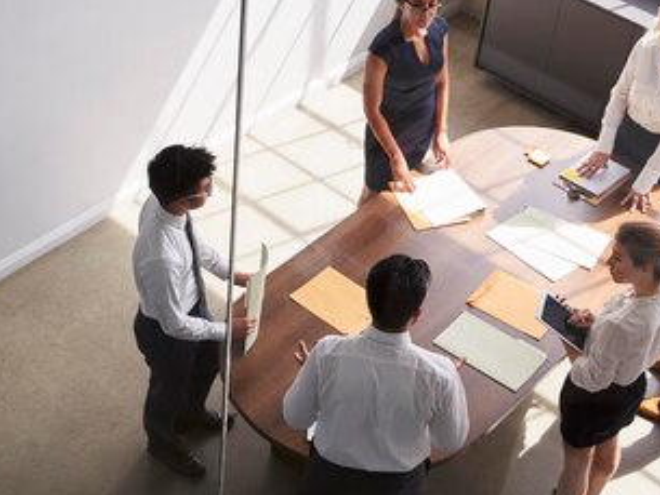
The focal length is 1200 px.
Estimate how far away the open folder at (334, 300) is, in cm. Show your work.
Opposite edges: (307, 280), (369, 322)
Physical size ≈ 19.0 cm
Size in pixels = √((369 − 307)² + (322 − 280)²) = 75 px
Depth = focal length × physical size ÷ size in pixels = 1200 × 19.0 ÷ 75 = 304.0 cm
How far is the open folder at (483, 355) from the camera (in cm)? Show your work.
Opposite edges: (448, 325), (534, 374)
Physical size ≈ 28.4 cm
Size in pixels = √((534 − 448)² + (374 − 325)²) = 99 px
Depth = focal length × physical size ÷ size in pixels = 1200 × 28.4 ÷ 99 = 344.2 cm
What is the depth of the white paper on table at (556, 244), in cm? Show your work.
Opposite edges: (495, 226), (595, 266)
Physical size ≈ 33.2 cm
Size in pixels = √((595 − 495)² + (266 − 226)²) = 108 px
Depth = focal length × physical size ÷ size in pixels = 1200 × 33.2 ÷ 108 = 368.9 cm
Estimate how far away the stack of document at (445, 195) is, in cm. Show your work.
Opposite edges: (408, 220), (468, 184)
Physical size ≈ 21.7 cm
Size in pixels = √((468 − 408)² + (220 − 184)²) = 70 px
Depth = focal length × physical size ÷ size in pixels = 1200 × 21.7 ÷ 70 = 372.0 cm
